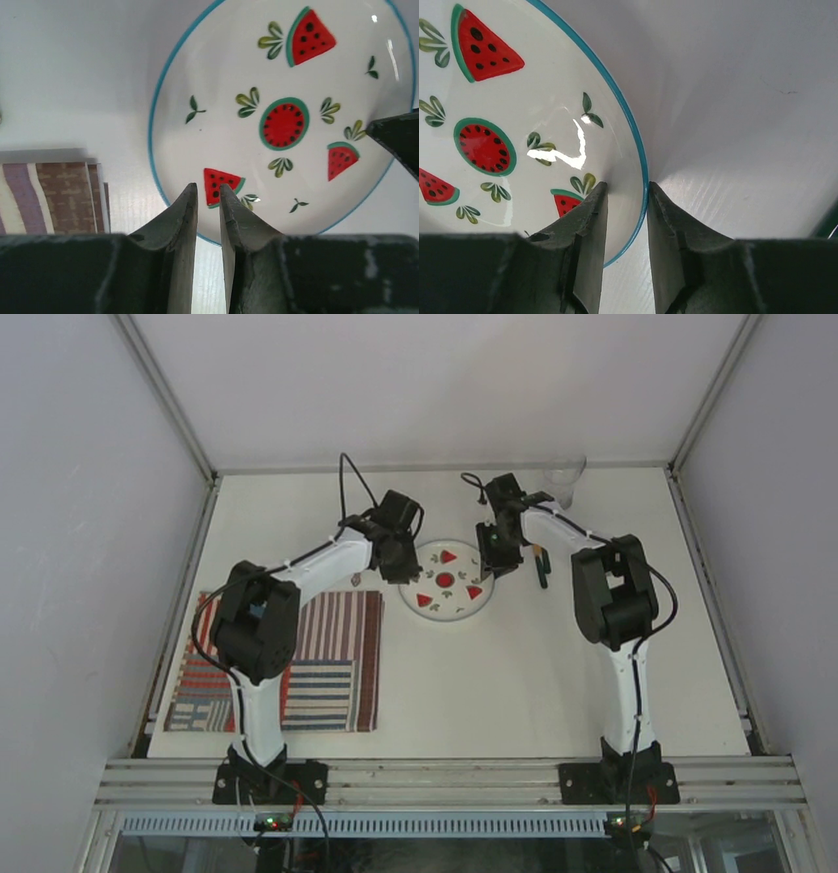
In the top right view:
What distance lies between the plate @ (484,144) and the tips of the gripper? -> 8.9 cm
